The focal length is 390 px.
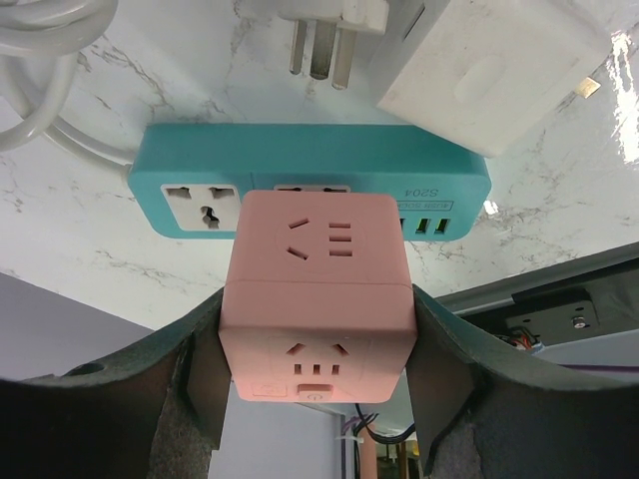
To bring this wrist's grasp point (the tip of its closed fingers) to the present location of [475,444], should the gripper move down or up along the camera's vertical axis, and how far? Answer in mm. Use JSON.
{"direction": "down", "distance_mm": 19}

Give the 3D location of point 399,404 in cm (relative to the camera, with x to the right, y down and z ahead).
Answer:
(11.7, 25.7, 61.1)

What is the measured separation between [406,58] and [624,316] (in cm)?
33.2

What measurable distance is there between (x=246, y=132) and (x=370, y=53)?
6.3 centimetres

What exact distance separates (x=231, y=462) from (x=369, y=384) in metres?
0.422

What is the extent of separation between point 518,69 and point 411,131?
0.189 ft

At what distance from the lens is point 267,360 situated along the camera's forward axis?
0.398 ft

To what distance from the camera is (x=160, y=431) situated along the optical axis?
6.9 centimetres

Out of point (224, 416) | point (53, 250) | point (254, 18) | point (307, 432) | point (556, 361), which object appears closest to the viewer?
point (224, 416)

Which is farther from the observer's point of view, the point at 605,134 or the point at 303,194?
the point at 605,134

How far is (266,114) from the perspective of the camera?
0.572ft

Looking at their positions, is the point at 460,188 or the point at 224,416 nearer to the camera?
the point at 224,416

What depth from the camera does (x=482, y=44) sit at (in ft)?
0.380

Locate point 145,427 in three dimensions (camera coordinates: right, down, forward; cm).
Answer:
(-3.0, 3.1, 6.3)

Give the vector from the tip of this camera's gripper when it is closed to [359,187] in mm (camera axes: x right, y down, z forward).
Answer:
(17, -42, 19)

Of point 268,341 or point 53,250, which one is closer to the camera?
point 268,341

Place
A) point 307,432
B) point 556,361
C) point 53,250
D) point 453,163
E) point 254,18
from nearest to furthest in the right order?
point 254,18 < point 453,163 < point 53,250 < point 556,361 < point 307,432

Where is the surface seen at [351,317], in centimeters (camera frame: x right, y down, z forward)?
(0.8, 2.2, 11.3)

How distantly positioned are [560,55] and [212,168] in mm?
130

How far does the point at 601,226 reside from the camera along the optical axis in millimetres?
239

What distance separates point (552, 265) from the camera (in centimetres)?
27.8

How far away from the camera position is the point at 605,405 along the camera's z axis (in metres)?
0.042

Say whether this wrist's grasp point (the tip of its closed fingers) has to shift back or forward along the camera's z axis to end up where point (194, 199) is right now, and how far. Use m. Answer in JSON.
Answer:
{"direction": "forward", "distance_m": 0.026}

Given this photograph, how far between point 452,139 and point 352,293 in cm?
7.3

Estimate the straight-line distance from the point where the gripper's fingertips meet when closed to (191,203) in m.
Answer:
0.075

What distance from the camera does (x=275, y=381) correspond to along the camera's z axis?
0.131m

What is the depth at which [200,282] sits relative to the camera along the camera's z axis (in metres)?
0.301
